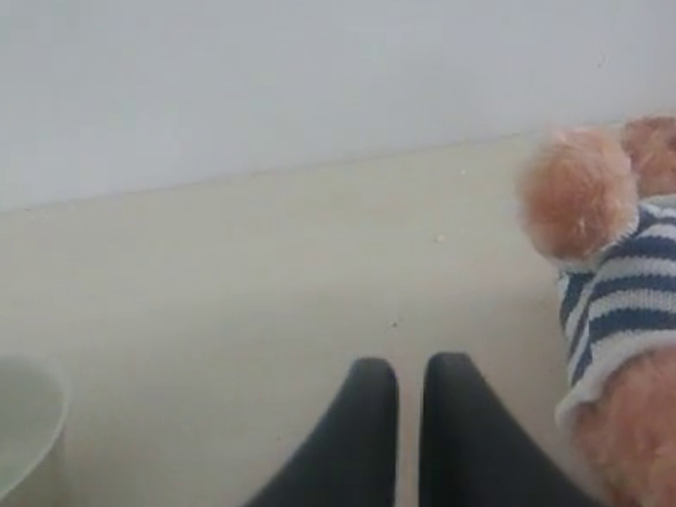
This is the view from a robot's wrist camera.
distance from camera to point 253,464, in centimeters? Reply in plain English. Along the camera's viewing axis, point 253,464 is 42.8cm out.
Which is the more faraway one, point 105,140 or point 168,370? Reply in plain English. Seen from the camera, of point 105,140 and point 168,370 the further one is point 105,140.
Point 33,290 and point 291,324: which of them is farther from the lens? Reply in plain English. Comparing how far point 33,290 and point 291,324 are from the camera, the farther is point 33,290.
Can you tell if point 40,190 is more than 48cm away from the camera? yep
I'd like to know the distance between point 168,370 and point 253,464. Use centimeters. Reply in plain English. The actual distance between point 168,370 and point 253,464 is close to 11.4cm.
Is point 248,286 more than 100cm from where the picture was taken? nope
